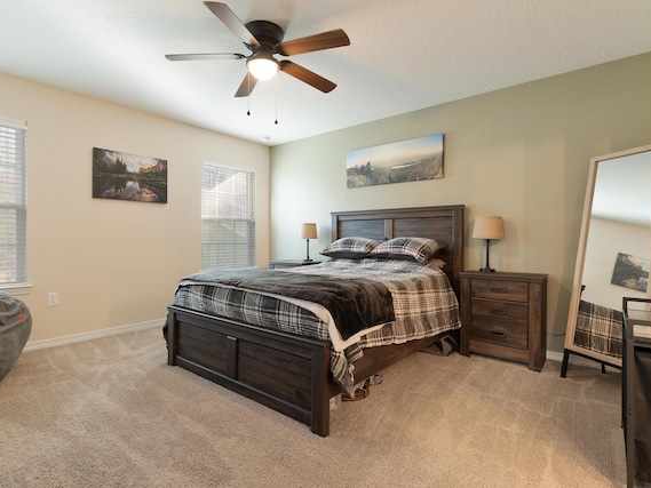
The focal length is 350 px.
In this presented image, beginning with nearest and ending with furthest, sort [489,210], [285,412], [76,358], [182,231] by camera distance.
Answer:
[285,412] → [76,358] → [489,210] → [182,231]

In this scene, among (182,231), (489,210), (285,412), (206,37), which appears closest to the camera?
(285,412)

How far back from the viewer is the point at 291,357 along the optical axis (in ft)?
6.74

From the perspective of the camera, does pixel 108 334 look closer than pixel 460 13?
No

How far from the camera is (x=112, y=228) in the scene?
381 cm

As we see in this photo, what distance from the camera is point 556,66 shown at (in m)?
3.09

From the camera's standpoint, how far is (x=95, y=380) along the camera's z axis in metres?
2.53

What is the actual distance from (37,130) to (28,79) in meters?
0.47

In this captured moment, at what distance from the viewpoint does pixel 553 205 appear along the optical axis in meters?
3.28

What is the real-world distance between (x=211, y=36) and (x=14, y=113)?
84.5 inches

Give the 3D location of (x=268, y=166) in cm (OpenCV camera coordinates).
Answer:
(-93, -125, 562)

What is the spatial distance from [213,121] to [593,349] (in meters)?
4.49

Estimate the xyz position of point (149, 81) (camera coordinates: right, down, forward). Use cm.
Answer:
(-166, -152, 323)

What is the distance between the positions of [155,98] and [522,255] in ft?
13.3

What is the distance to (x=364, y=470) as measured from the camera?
1611 millimetres

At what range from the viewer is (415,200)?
413 centimetres

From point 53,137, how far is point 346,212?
327cm

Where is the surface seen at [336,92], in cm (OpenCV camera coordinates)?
(11, -154, 356)

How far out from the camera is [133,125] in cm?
395

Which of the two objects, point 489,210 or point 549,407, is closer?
point 549,407

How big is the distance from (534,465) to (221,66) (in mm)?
3393

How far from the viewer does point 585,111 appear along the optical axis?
3.14 m
